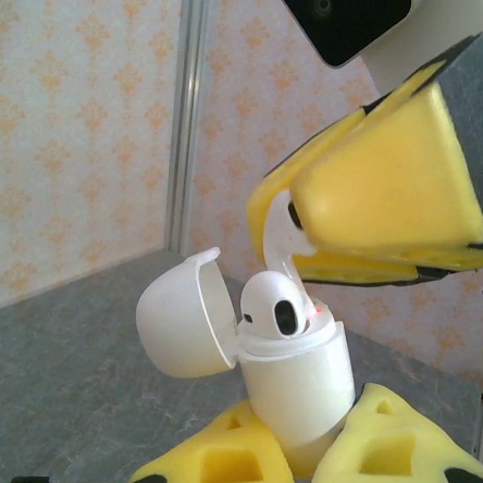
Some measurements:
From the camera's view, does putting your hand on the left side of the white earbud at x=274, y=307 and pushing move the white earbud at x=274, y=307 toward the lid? No
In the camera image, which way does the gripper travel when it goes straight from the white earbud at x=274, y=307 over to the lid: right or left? Left
